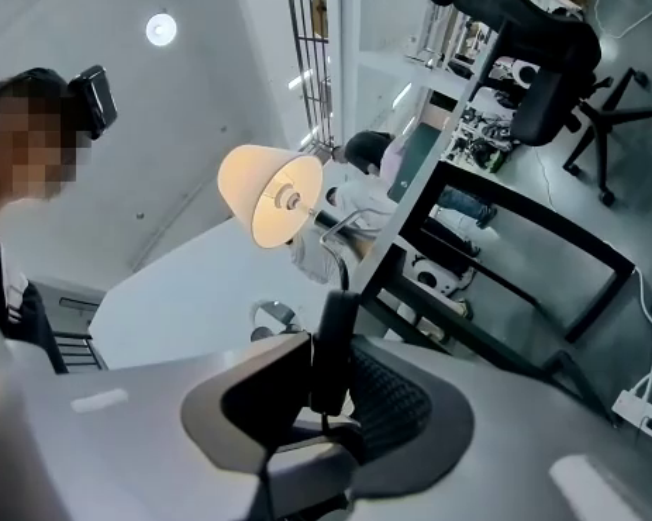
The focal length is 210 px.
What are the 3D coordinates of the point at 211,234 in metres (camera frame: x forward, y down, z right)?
(2.570, -0.308, -1.473)

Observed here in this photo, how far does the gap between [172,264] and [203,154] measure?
12.852 feet

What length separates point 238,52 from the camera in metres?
3.06

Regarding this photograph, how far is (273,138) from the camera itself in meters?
5.62

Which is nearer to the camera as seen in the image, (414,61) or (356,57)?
(414,61)

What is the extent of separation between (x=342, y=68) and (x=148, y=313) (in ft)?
14.35

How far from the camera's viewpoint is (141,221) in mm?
4448

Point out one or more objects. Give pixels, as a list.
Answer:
- white power strip (649, 418)

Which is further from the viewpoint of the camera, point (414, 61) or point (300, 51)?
point (300, 51)

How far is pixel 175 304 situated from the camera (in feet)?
7.58

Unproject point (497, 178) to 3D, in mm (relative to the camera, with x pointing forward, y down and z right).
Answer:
(1755, -821, 1817)

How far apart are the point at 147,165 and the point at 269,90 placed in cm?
334.4

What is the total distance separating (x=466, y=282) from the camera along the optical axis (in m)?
1.52

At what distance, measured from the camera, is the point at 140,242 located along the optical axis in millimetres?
4732

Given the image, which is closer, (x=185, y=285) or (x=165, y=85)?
(x=185, y=285)

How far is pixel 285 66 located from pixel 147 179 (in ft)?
14.81

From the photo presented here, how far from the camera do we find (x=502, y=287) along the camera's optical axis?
3.448 ft

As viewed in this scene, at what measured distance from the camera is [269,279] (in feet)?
7.81
